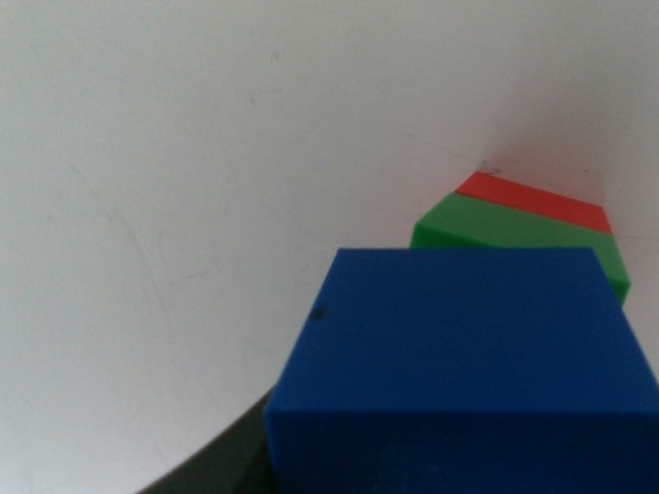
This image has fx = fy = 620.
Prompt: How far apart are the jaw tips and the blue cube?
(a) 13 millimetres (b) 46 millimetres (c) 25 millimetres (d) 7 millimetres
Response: c

